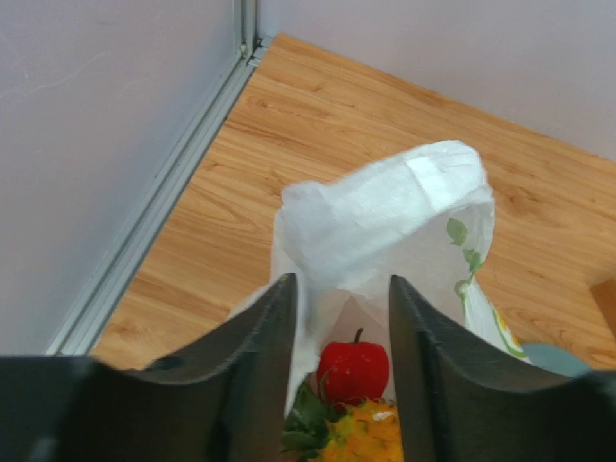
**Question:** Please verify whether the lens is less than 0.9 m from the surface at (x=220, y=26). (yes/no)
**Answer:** Yes

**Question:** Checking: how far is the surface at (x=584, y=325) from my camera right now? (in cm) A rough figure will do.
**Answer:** 51 cm

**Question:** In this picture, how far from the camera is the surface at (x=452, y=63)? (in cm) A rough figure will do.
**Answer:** 61 cm

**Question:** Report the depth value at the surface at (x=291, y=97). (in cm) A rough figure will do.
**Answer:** 62 cm

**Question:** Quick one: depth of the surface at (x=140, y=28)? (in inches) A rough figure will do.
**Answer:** 17 in

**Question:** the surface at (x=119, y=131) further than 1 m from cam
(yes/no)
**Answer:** No

